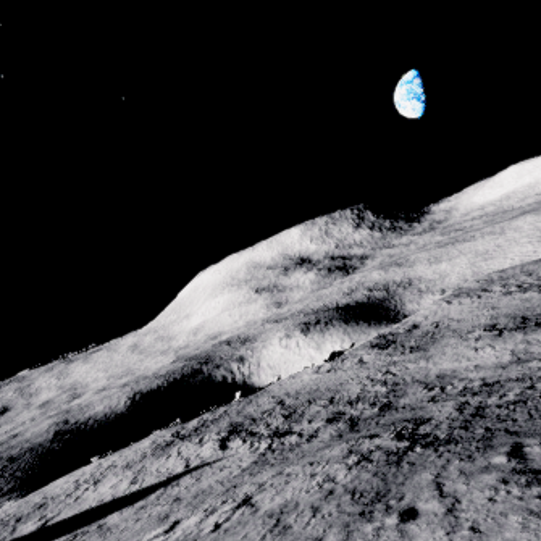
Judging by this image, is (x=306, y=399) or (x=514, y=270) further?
(x=514, y=270)

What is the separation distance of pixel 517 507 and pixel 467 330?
40.1 metres

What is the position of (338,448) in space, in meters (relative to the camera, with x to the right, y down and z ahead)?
(2.85, 7.72, 22.84)

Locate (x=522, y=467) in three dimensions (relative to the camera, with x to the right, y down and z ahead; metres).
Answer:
(5.35, 4.23, 11.55)

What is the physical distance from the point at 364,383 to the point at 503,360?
11.6 metres

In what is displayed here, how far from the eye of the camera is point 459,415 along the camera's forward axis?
20511mm

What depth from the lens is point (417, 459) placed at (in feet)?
51.0

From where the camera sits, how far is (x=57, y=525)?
31753mm

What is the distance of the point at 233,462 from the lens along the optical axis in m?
31.3

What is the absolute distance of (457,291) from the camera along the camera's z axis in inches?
2833

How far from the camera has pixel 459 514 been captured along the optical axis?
10157mm

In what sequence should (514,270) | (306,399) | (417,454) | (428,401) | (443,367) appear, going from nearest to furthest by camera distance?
(417,454)
(428,401)
(443,367)
(306,399)
(514,270)

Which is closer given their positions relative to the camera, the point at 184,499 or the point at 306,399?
the point at 184,499

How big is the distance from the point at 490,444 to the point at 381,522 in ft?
15.4

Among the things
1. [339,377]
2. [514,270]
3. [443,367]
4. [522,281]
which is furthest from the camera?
[514,270]

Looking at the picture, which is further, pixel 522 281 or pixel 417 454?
pixel 522 281

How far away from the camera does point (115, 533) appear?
2277 cm

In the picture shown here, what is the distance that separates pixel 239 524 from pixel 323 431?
15597 millimetres

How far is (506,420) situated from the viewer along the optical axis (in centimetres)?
1652

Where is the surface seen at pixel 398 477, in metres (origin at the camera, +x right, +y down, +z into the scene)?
(3.39, 5.60, 14.36)

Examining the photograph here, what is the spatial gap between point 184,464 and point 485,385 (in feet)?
67.4

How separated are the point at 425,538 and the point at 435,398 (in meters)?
19.8

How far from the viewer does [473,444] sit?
14897 mm
